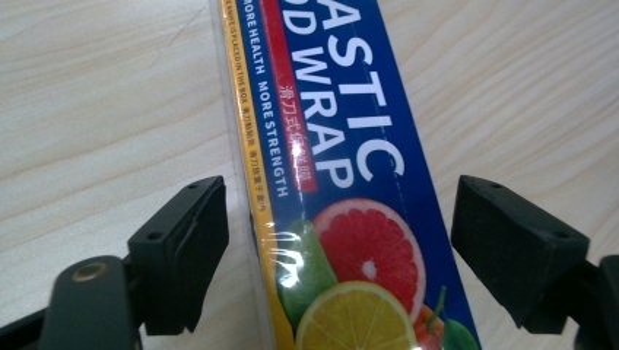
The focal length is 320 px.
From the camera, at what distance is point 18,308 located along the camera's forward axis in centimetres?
10.4

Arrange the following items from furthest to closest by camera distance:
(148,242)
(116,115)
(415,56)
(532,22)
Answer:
(532,22), (415,56), (116,115), (148,242)

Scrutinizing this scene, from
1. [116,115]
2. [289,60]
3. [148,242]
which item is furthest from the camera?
[116,115]

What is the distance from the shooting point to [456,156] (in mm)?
151

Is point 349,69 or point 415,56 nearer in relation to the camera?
point 349,69

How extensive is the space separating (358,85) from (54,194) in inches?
4.50

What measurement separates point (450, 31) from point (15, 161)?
20.4cm

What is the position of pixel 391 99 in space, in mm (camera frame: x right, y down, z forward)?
(23, -21, 90)

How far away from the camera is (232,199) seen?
4.98 inches

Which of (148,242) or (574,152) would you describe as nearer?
(148,242)

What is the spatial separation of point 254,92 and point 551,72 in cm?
18.0

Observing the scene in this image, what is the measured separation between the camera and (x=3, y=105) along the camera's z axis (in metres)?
0.12

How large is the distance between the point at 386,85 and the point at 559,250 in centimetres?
5.7

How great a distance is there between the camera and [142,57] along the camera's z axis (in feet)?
0.44

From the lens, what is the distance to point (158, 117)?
0.13 meters

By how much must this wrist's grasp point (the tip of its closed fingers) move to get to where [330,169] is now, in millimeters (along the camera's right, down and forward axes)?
(-4, -9, -33)

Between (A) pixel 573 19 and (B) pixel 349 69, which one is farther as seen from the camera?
(A) pixel 573 19

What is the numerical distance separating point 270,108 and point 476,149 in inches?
4.58

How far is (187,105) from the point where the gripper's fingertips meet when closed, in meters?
0.07

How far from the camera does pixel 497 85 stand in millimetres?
166

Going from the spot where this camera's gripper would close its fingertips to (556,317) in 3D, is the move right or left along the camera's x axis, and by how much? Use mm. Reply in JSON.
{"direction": "right", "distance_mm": 42}

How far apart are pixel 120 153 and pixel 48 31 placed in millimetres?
61

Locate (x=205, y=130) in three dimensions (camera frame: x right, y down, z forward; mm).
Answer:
(-43, -19, 131)

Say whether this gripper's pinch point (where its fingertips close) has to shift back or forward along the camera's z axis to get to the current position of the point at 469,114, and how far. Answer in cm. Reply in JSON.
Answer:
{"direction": "forward", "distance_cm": 4.5}

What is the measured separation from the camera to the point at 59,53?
12.7cm

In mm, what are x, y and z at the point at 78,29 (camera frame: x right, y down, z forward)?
(-97, -61, 131)

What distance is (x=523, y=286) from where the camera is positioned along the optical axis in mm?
69
